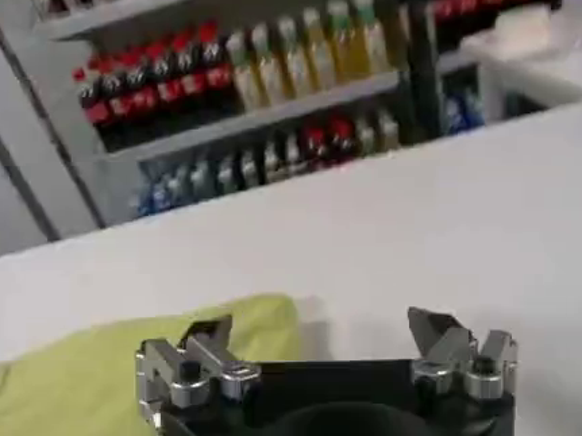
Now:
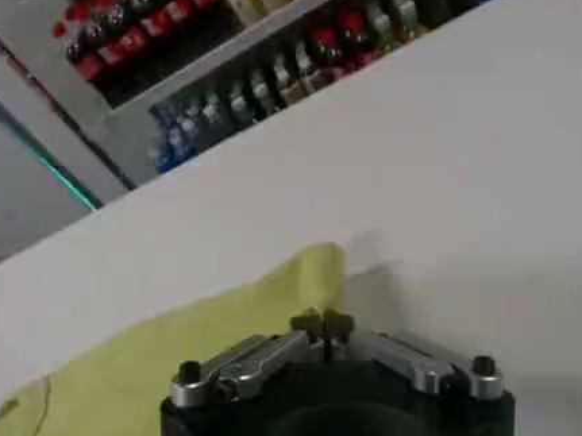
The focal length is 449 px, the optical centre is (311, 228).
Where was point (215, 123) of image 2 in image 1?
[199, 188]
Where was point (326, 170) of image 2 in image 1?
[296, 238]
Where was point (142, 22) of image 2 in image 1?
[158, 86]
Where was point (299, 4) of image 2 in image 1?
[299, 105]
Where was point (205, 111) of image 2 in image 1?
[193, 175]
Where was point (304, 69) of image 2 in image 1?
[292, 158]
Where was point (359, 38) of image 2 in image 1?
[346, 143]
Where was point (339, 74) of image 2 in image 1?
[322, 167]
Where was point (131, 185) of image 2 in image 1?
[104, 224]
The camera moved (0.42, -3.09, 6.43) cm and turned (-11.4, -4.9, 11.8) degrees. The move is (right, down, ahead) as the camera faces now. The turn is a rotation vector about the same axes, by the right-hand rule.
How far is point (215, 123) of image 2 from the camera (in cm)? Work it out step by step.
In image 1: (199, 188)
Lens distortion: small
With the camera's turn undone = (199, 188) rotated by (11.4, 4.9, -11.8) degrees = (221, 118)
Shift in x = 221 - 215 = 6 px, too small to triangulate
Estimated depth ≈ 124.8 cm
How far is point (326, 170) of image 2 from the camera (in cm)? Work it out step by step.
In image 1: (296, 238)
Lens distortion: small
With the camera's turn undone = (296, 238) rotated by (11.4, 4.9, -11.8) degrees = (327, 147)
Shift in y = 147 - 170 = -23 px
Pixels from centre = 147 - 228 = -81 px
Depth = (focal length × move down - pixels from centre × move ahead) / shift = (449 × (-3.09) - (-81) × 6.43) / (-23) = (-1387.41 - (-520.83)) / (-23) = -866.58 / (-23) = 37.7 cm
